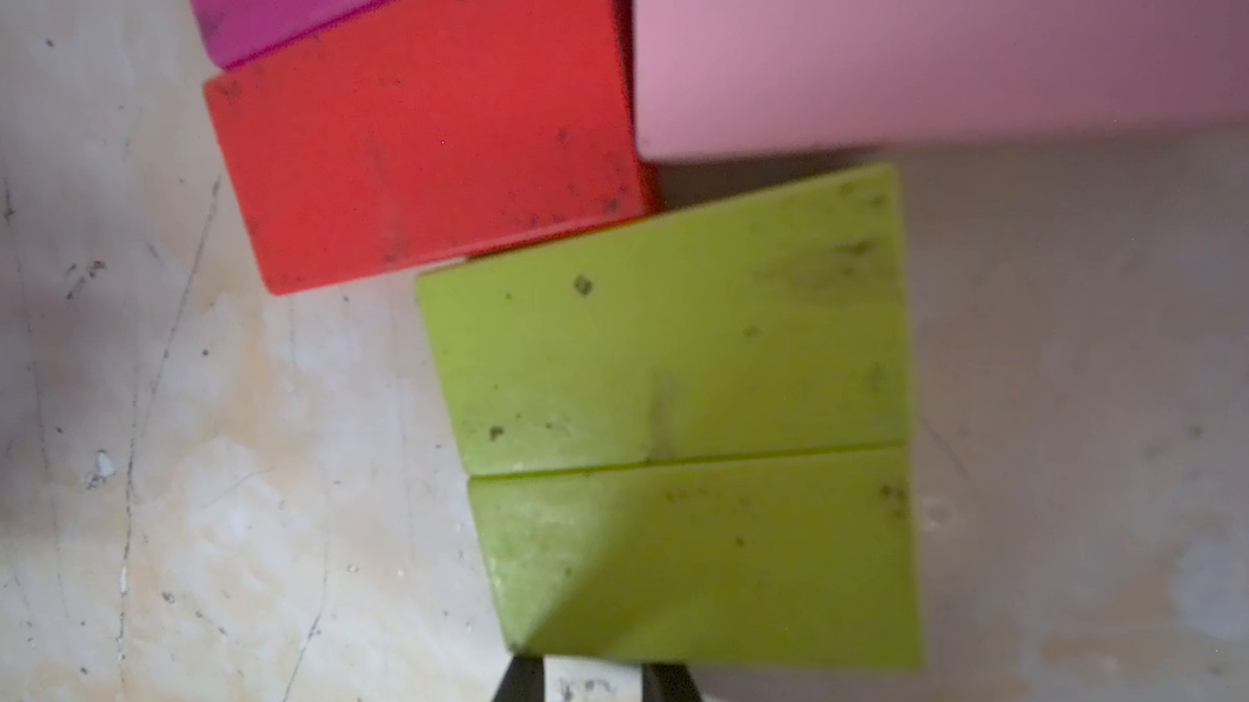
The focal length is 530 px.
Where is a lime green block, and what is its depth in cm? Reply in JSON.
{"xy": [730, 559], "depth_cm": 7.2}
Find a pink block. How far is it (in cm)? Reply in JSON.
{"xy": [887, 26], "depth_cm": 5.3}
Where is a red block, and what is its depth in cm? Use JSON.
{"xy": [427, 134], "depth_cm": 6.8}
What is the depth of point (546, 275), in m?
0.07
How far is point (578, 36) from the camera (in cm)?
6.0
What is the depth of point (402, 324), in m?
0.10
